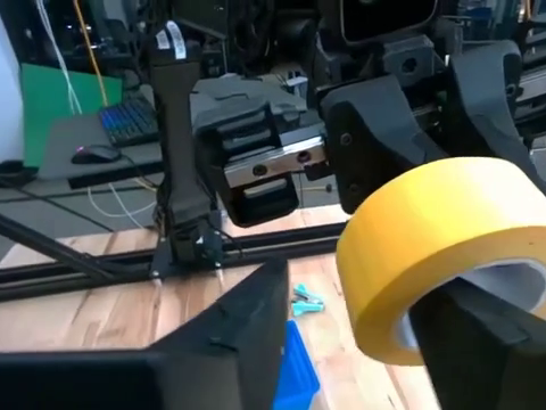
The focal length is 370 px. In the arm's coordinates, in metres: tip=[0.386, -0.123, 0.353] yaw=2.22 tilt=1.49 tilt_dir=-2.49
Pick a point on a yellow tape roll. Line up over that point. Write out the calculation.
Yellow tape roll: at (460, 220)
Where the gripper would land: (351, 268)
Error right in the picture: about 0.021 m
Error up in the picture: about -0.021 m, ignoring height (the point only appears above the landing spot because of the viewpoint)
Picture right, in the arm's axes = (cos(yaw), sin(yaw)) = (cos(2.22), sin(2.22)) = (-0.605, 0.797)
Picture up, in the arm's axes = (-sin(yaw), cos(yaw)) = (-0.797, -0.605)
Move = error right * picture right + error up * picture up = 0.021 * (-0.605, 0.797) + (-0.021) * (-0.797, -0.605) = (0.004, 0.029) m
Target = tip + move = (0.386, -0.123) + (0.004, 0.029) = (0.390, -0.094) m
Length of the move = sqrt(0.004^2 + 0.029^2) = 0.029 m
Lined up before the move (within 0.02 m)? 0.029 >= 0.02, so no
